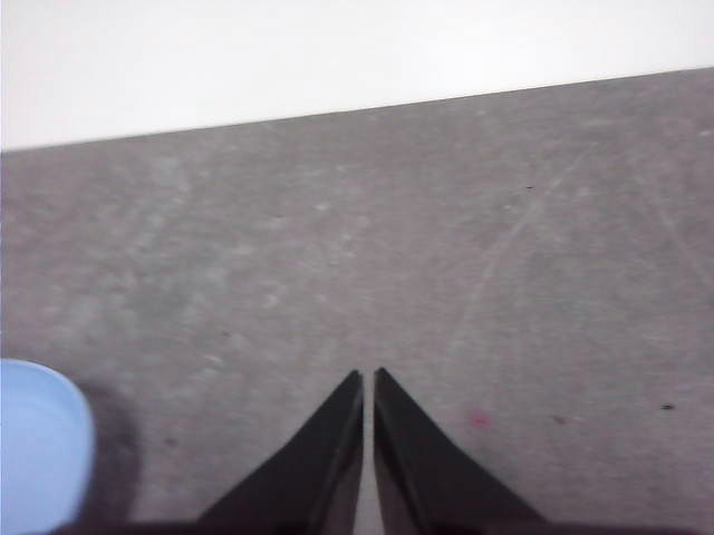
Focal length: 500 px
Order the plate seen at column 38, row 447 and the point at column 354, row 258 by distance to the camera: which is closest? plate seen at column 38, row 447
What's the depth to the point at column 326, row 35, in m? 0.636
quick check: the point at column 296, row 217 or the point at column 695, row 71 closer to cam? point at column 296, row 217
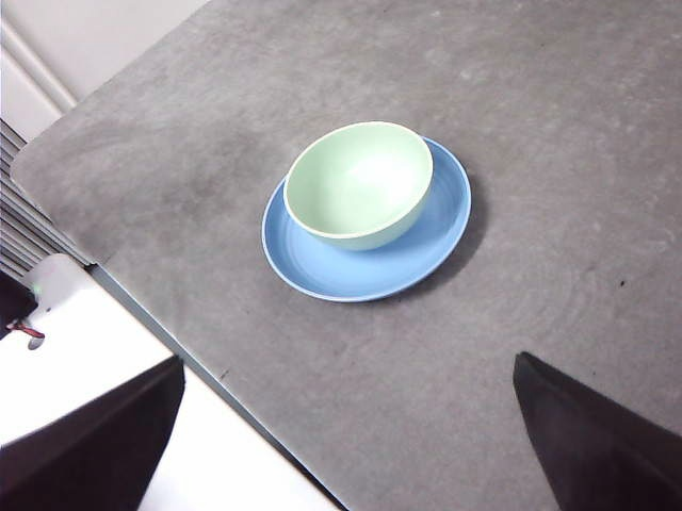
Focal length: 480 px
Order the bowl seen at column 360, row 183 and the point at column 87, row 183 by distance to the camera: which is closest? bowl seen at column 360, row 183
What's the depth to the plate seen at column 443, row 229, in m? 0.429
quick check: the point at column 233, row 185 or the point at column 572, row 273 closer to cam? point at column 572, row 273
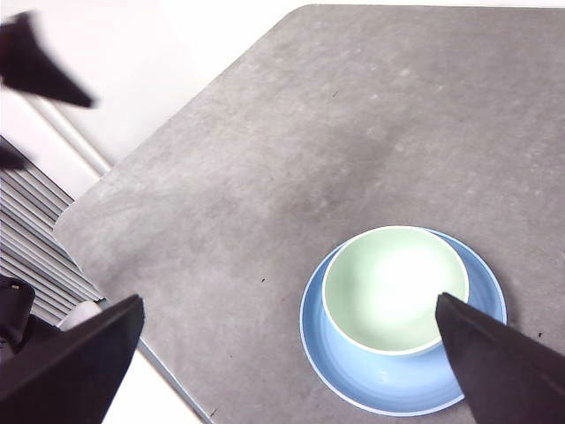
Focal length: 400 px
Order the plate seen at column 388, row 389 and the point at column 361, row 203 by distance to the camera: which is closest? plate seen at column 388, row 389
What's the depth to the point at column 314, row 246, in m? 0.509
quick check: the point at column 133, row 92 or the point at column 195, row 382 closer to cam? point at column 195, row 382
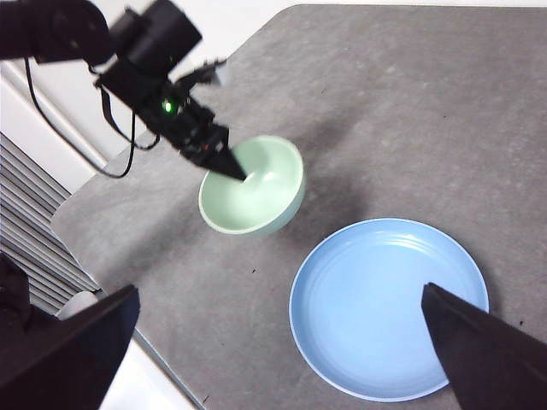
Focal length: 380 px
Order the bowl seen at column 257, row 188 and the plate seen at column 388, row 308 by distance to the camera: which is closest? plate
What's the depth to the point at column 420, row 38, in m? 0.699
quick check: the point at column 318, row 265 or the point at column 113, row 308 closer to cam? point at column 113, row 308
